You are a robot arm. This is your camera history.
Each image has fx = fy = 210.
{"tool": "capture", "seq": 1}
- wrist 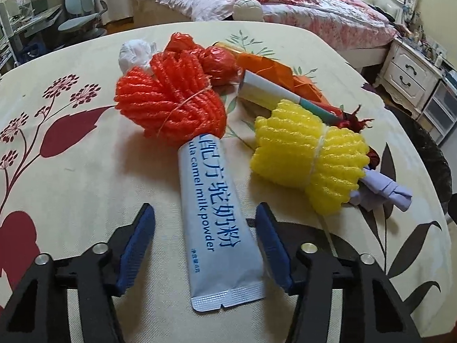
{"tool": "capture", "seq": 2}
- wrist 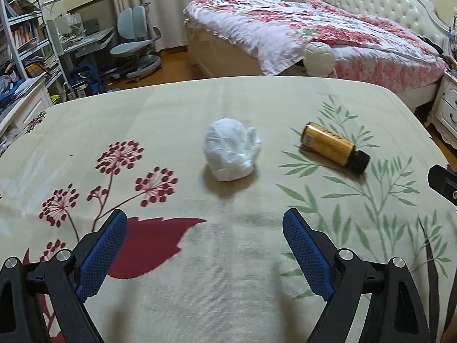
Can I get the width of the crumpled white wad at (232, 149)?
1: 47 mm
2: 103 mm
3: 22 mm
1
